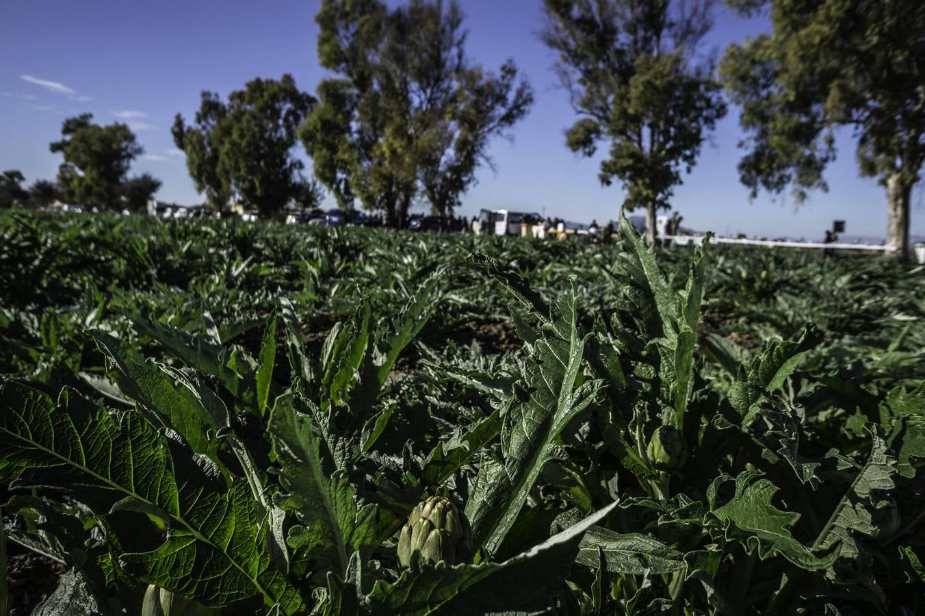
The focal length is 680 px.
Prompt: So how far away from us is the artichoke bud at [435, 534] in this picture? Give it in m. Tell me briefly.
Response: Roughly 0.83 meters.

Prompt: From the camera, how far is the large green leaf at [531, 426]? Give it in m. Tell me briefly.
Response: I'd say 0.86 meters.

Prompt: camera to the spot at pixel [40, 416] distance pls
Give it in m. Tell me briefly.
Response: Its depth is about 0.84 meters.

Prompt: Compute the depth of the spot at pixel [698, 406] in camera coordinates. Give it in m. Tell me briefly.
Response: The spot at pixel [698, 406] sits about 0.92 meters away.

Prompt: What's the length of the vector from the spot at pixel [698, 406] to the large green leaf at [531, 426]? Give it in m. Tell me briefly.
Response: It comes to 0.24 meters.

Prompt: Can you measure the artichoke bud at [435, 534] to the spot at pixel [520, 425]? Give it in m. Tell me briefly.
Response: About 0.17 meters.

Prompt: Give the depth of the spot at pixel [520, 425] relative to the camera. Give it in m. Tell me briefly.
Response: Looks like 0.86 meters.

